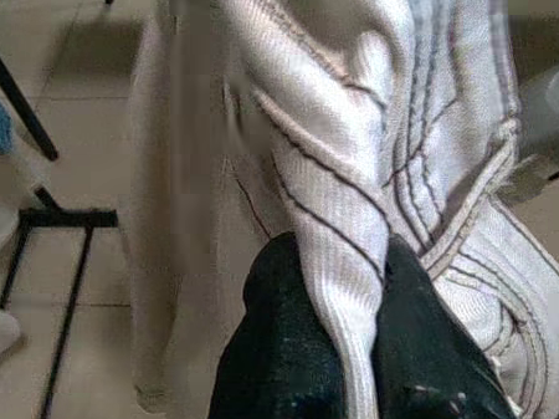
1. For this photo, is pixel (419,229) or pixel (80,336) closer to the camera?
Pixel (419,229)
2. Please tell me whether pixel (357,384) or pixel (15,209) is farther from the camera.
Pixel (15,209)
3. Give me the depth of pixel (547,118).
0.374 m
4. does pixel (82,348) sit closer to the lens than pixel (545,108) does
Nope
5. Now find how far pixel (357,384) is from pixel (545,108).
0.384 m
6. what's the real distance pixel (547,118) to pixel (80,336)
0.892 m
